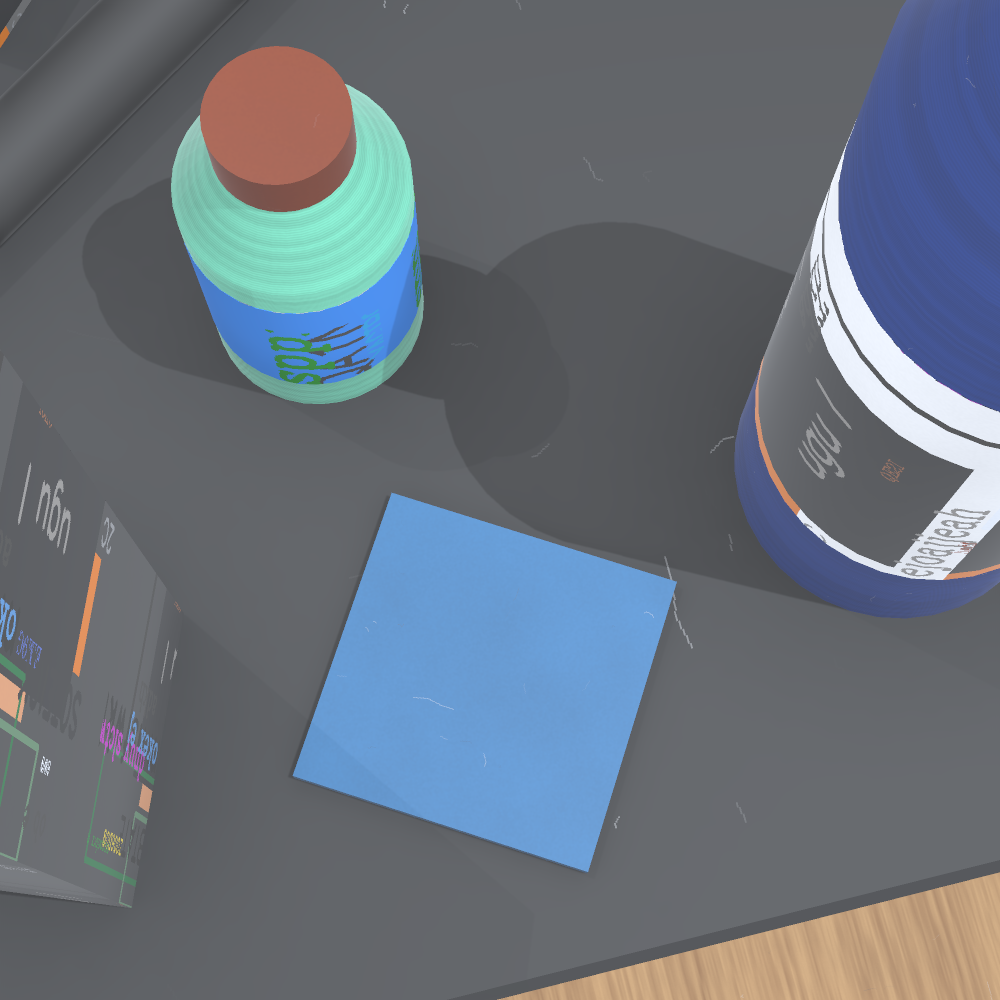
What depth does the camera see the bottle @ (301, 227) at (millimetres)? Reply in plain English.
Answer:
The z-distance from the camera to the bottle @ (301, 227) is 405 mm.
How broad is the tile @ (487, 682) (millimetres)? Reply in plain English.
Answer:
The estimated width of the tile @ (487, 682) is 71 mm.
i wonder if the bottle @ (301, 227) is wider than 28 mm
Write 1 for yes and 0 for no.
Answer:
1
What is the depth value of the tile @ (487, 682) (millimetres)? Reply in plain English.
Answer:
The z-distance from the camera to the tile @ (487, 682) is 464 mm.
